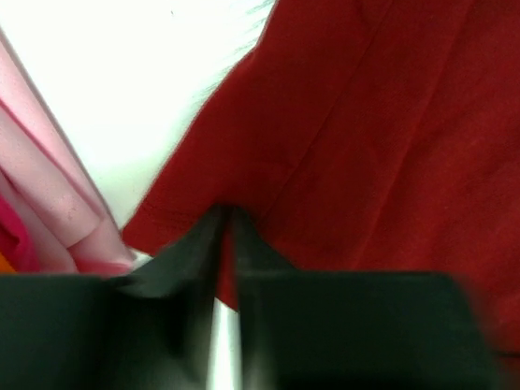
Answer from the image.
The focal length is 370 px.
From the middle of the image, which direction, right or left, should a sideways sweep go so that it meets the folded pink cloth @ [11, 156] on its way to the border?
left
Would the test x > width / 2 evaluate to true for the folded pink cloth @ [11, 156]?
no
